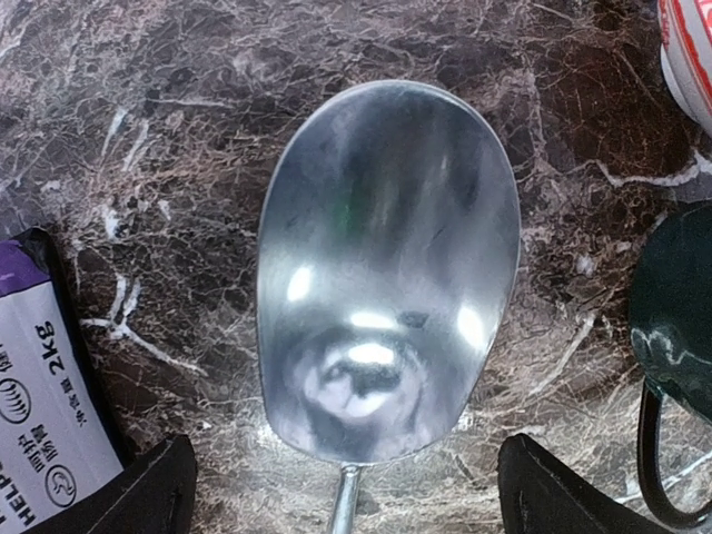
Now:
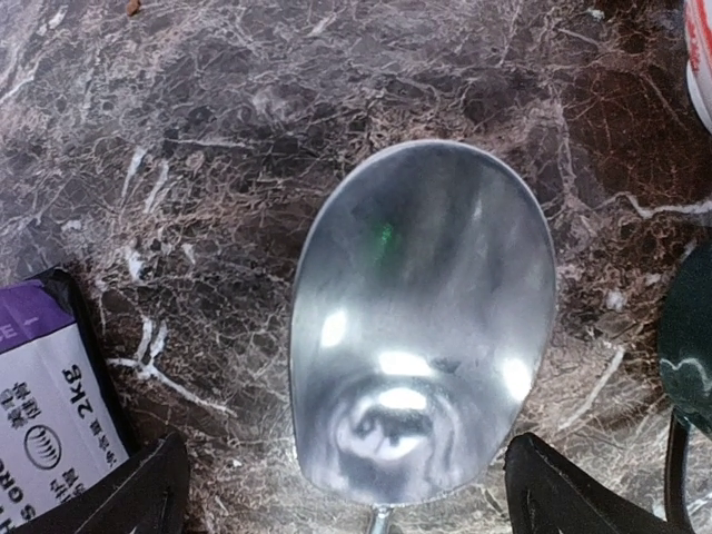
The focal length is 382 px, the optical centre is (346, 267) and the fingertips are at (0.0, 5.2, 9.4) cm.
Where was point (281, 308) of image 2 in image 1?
[253, 263]
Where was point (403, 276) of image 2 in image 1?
[370, 220]
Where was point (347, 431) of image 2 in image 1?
[316, 386]
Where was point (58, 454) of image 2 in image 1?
[27, 409]
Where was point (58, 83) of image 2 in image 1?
[44, 48]
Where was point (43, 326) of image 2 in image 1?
[19, 282]
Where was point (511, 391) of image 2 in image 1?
[478, 344]
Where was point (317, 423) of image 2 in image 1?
[285, 377]
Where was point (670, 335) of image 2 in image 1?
[641, 302]
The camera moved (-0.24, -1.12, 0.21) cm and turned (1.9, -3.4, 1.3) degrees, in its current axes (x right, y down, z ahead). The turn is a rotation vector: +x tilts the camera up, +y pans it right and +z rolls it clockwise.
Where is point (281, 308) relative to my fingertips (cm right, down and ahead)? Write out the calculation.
In image 1: (253, 263)
Lens distortion: small
Without the rotation = (253, 263) rotated by (-1.9, 3.4, -1.3) degrees = (277, 277)
Disparity in y = 277 - 308 = -31 px
Pixels from centre = 277 - 267 = 10 px
Depth = (focal length * move down - pixels from centre * move ahead) / disparity = (382 * (-1.12) - 10 * 0.21) / (-31) = (-427.84 - 2.1) / (-31) = -429.94 / (-31) = 13.9 cm
Right of the camera = (x - centre x) * depth / focal length = (281 - 346) * 13.9 / 382 = -2.4 cm
Down from the camera = (y - centre y) * depth / focal length = (308 - 267) * 13.9 / 382 = 1.5 cm
Offset = (right, down, depth) - fingertips = (-2.4, 1.5, 13.9) - (0.0, 5.2, 9.4) = (-2.4, -3.7, 4.5) cm
Between the fingers? no
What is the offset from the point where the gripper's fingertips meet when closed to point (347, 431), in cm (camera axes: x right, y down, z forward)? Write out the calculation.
In image 1: (316, 386)
Lens distortion: too large to triangulate
Depth: about 9.8 cm
Right of the camera: about 0.0 cm
Down from the camera: about 4.4 cm
Offset = (right, down, depth) - fingertips = (0.0, 4.4, 9.8) - (0.0, 5.2, 9.4) = (0.0, -0.8, 0.4) cm
Between the fingers? maybe
